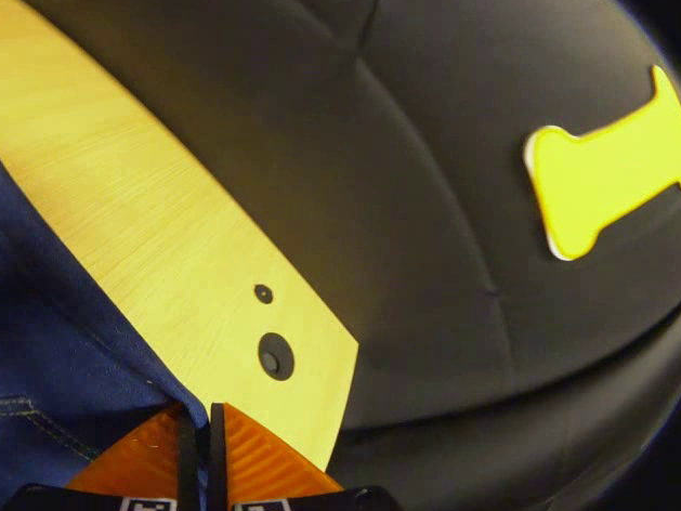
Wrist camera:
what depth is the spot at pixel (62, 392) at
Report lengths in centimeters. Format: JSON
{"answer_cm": 11.6}
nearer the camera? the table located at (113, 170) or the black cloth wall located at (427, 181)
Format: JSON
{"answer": "table"}
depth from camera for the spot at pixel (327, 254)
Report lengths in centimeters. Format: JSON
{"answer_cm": 40.6}
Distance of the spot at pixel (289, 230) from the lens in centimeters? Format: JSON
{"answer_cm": 39.4}
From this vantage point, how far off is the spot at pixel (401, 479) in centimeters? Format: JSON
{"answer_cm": 44.5}
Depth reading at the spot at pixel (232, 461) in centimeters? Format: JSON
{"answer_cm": 9.3}
